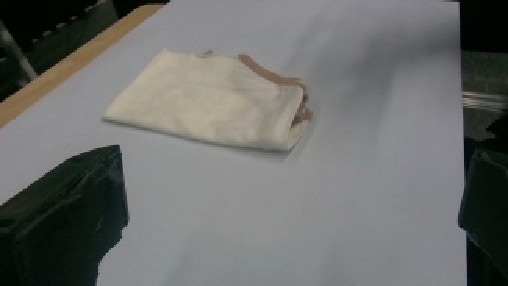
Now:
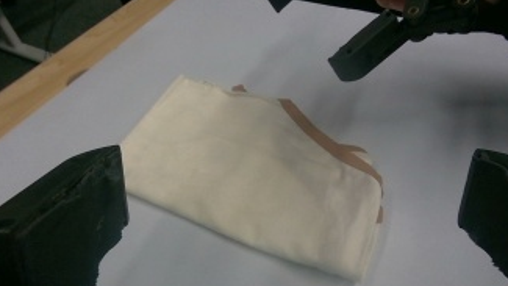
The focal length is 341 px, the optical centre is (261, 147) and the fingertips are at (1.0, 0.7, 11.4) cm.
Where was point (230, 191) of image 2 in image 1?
[199, 113]
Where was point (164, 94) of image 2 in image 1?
[151, 62]
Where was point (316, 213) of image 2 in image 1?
[259, 115]
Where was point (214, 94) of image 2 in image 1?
[190, 58]
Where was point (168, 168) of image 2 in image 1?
[153, 105]
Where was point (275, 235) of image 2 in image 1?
[229, 131]
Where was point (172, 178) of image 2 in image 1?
[157, 110]
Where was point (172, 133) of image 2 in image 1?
[157, 85]
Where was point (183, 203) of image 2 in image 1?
[165, 123]
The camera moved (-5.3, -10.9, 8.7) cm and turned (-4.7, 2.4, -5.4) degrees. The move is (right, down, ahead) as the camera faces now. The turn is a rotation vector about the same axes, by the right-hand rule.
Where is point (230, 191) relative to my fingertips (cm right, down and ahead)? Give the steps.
Same point in image 1: (199, 113)
Lens distortion: small
With the camera's turn undone = (199, 113) rotated by (4.7, -2.4, 5.4) degrees = (188, 78)
Parallax in y = 78 − 191 = -113 px
Pixels from centre = 78 − 147 = -69 px
Depth = (focal length × move down − pixels from centre × move ahead) / parallax = (341 × (-10.9) − (-69) × 8.7) / (-113) = (-3716.9 − (-600.3)) / (-113) = -3116.6 / (-113) = 27.6 cm
Right of the camera = (x − centre x) × depth / focal length = (230 − 261) × 27.6 / 341 = -2.5 cm
Down from the camera = (y − centre y) × depth / focal length = (191 − 147) × 27.6 / 341 = 3.6 cm
From the fingertips = (right, down, depth) − fingertips = (-2.5, 3.6, 27.6) − (1.0, 0.7, 11.4) = (-3.5, 2.9, 16.2) cm
If I closed now, would that point be between the fingertips? no
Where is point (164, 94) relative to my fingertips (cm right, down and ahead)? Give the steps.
Same point in image 1: (151, 62)
Lens distortion: small
With the camera's turn undone = (151, 62) rotated by (4.7, -2.4, 5.4) degrees = (142, 19)
Parallax in y = 19 − 94 = -75 px
Pixels from centre = 19 − 147 = -128 px
Depth = (focal length × move down − pixels from centre × move ahead) / parallax = (341 × (-10.9) − (-128) × 8.7) / (-75) = (-3716.9 − (-1113.6)) / (-75) = -2603.3 / (-75) = 34.7 cm
Right of the camera = (x − centre x) × depth / focal length = (164 − 261) × 34.7 / 341 = -9.9 cm
Down from the camera = (y − centre y) × depth / focal length = (94 − 147) × 34.7 / 341 = -5.4 cm
From the fingertips = (right, down, depth) − fingertips = (-9.9, -5.4, 34.7) − (1.0, 0.7, 11.4) = (-10.9, -6.1, 23.3) cm
If I closed now, would that point be between the fingertips? no
